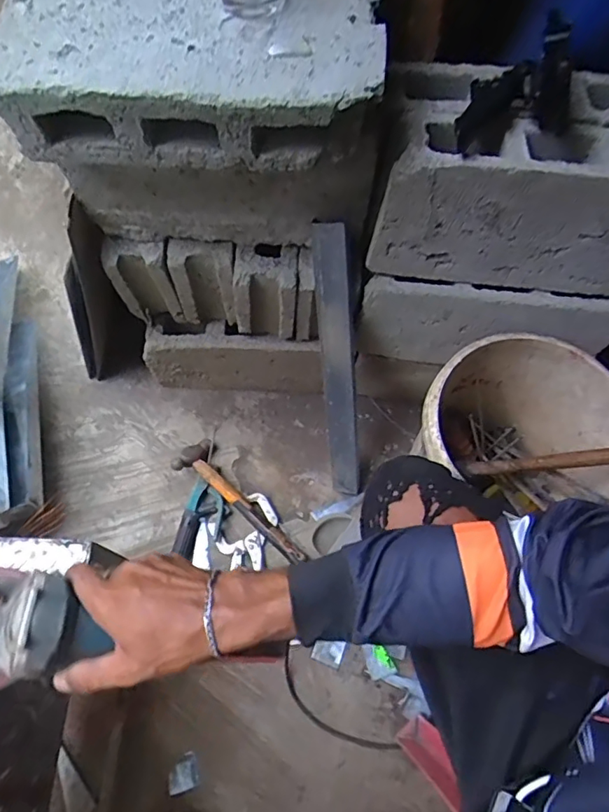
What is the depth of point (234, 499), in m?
0.97
